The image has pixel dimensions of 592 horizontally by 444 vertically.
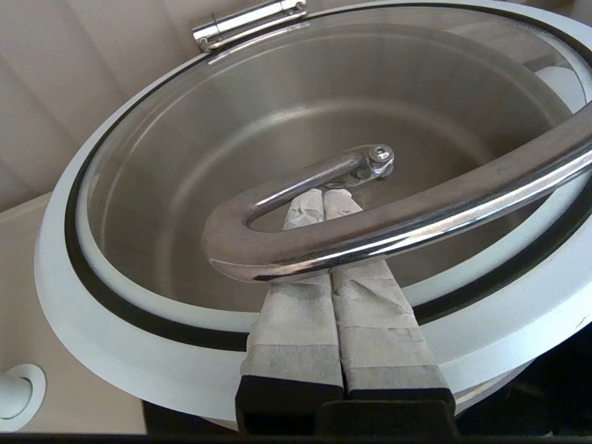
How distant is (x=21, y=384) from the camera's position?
334 millimetres

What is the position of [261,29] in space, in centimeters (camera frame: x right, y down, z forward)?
(-3.2, -17.5, 36.8)

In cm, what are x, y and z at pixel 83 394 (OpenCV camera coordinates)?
(-17.8, 14.4, 32.6)

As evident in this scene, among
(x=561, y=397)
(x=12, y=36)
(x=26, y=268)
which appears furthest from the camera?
(x=26, y=268)

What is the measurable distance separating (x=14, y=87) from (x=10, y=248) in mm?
183

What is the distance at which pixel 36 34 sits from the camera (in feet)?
1.16

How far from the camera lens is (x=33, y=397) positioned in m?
0.33

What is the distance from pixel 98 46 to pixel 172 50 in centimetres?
6.9

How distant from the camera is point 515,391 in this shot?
0.28 m

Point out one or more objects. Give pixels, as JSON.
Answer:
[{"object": "steel handle", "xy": [448, 204]}]

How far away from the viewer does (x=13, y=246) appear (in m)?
0.45

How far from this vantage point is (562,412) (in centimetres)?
27.2

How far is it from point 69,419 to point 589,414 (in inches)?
15.15

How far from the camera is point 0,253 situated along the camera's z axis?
0.45 m

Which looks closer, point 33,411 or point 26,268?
point 33,411

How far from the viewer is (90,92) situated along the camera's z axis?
406 mm

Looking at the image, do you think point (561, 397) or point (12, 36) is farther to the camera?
point (12, 36)

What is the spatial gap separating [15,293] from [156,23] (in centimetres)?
31.0
